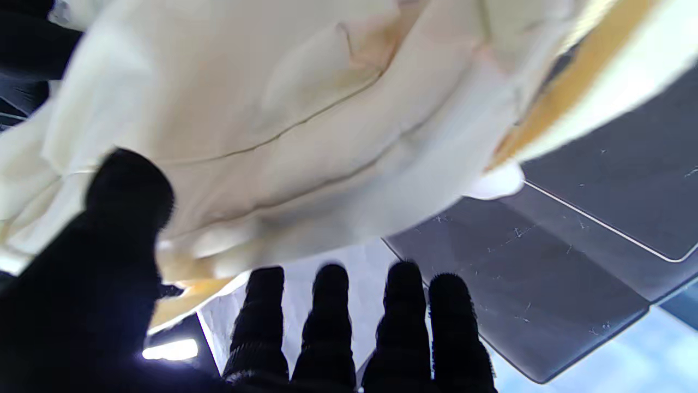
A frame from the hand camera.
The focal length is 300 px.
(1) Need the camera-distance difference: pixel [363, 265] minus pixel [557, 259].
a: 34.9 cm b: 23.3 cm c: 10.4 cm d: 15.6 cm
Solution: b
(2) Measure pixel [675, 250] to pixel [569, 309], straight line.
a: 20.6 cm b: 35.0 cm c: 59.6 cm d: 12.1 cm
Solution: d
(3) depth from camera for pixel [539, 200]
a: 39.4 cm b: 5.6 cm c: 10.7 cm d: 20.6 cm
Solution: a
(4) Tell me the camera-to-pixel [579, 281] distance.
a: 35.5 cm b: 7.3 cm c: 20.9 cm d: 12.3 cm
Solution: a
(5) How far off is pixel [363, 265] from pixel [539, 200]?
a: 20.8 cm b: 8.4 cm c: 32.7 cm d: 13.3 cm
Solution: c
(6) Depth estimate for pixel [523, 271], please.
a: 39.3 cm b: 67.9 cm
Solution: a
